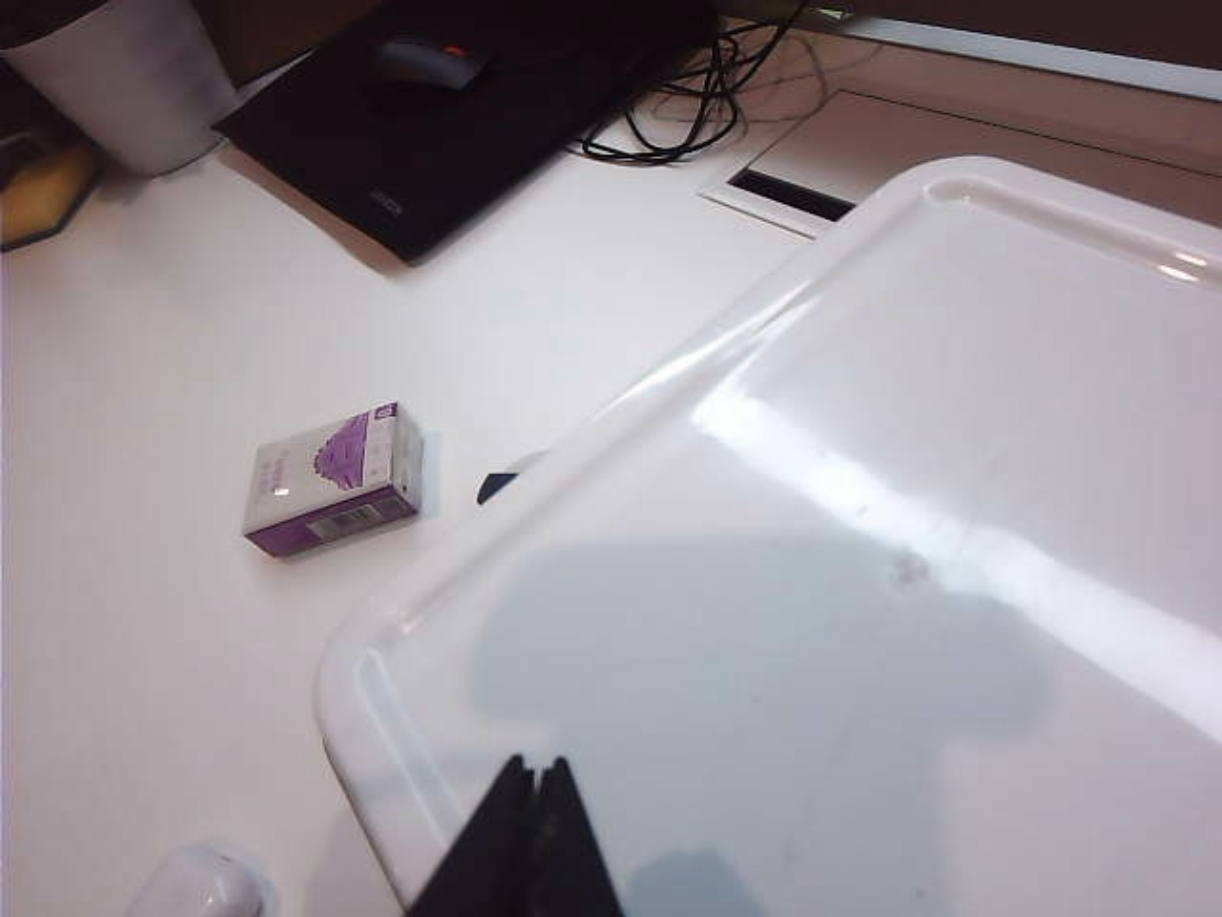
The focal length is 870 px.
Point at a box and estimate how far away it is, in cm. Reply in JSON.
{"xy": [340, 478], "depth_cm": 38.6}
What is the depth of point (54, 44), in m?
0.67
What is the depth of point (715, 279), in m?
0.44
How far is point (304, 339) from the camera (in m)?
0.52
